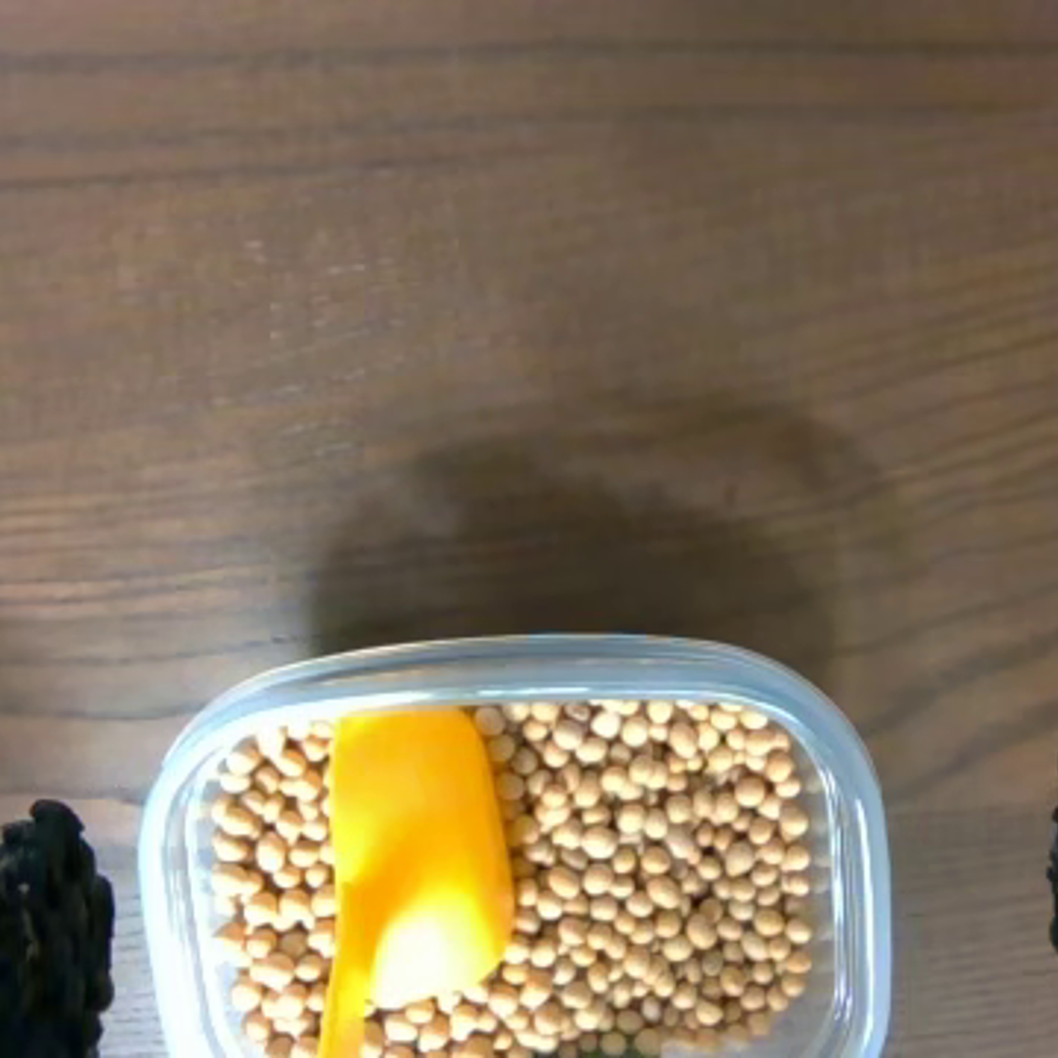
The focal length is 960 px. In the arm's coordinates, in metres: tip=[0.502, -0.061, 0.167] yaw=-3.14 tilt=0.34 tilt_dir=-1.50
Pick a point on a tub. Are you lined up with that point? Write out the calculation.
Tub: at (527, 662)
Spot straight below the gripper: (558, 645)
Error right in the image ≈ -0.007 m
Error up in the image ≈ -0.004 m
Image right, in the arm's axes = (cos(yaw), sin(yaw)) = (cos(-3.14), sin(-3.14)) = (-1.000, -0.002)
Image up, in the arm's axes = (-sin(yaw), cos(yaw)) = (0.002, -1.000)
Move = error right · image right + error up · image up = -0.007 · (-1.000, -0.002) + (-0.004) · (0.002, -1.000) = (0.007, 0.004) m
Target = tip + move = (0.502, -0.061) + (0.007, 0.004) = (0.509, -0.057) m
Distance to move = √(0.007² + 0.004²) = 0.008 m
Lined up (within 0.02 m)? 0.008 < 0.02, so yes
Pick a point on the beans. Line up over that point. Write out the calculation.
Beans: at (674, 865)
Spot straight below the gripper: (558, 645)
Error right in the image ≈ 0.027 m
Error up in the image ≈ -0.056 m
Image right, in the arm's axes = (cos(yaw), sin(yaw)) = (cos(-3.14), sin(-3.14)) = (-1.000, -0.002)
Image up, in the arm's axes = (-sin(yaw), cos(yaw)) = (0.002, -1.000)
Move = error right · image right + error up · image up = 0.027 · (-1.000, -0.002) + (-0.056) · (0.002, -1.000) = (-0.027, 0.056) m
Target = tip + move = (0.502, -0.061) + (-0.027, 0.056) = (0.475, -0.005) m
Distance to move = √((-0.027)² + 0.056²) = 0.062 m
Already lined up (within 0.02 m)? 0.062 ≥ 0.02, so no
